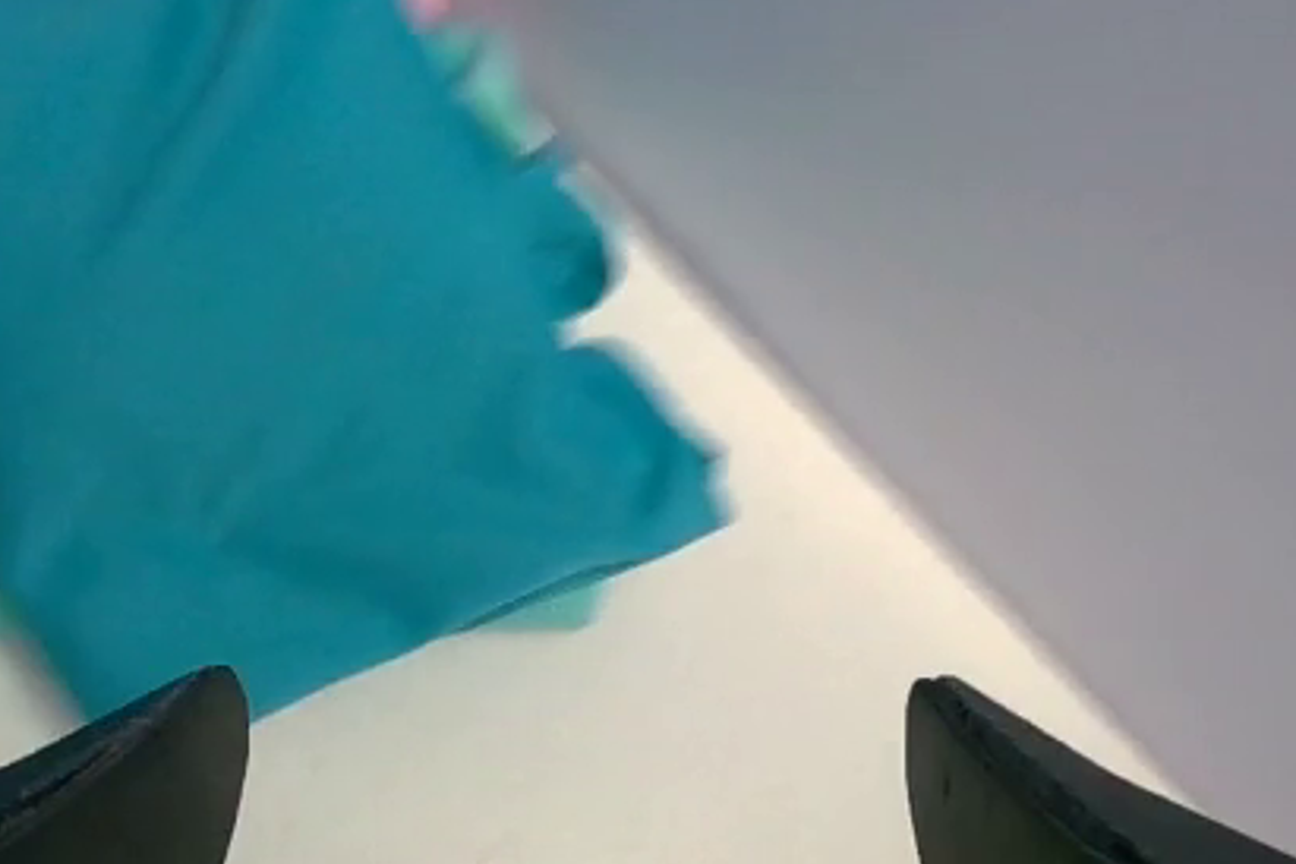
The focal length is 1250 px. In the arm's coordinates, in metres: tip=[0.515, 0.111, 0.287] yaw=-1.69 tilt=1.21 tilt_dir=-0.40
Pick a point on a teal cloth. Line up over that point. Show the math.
Teal cloth: at (225, 294)
Where the gripper would land: (69, 772)
Error right in the picture ≈ 0.007 m
Error up in the picture ≈ 0.120 m
Picture right, in the arm's axes = (cos(yaw), sin(yaw)) = (cos(-1.69), sin(-1.69)) = (-0.119, -0.993)
Picture up, in the arm's axes = (-sin(yaw), cos(yaw)) = (0.993, -0.119)
Move = error right * picture right + error up * picture up = 0.007 * (-0.119, -0.993) + 0.120 * (0.993, -0.119) = (0.118, -0.021) m
Goal = tip + move = (0.515, 0.111) + (0.118, -0.021) = (0.633, 0.090) m
Distance to move = sqrt(0.118^2 + (-0.021)^2) = 0.120 m
Lined up to begin with (within 0.02 m)? 0.120 >= 0.02, so no
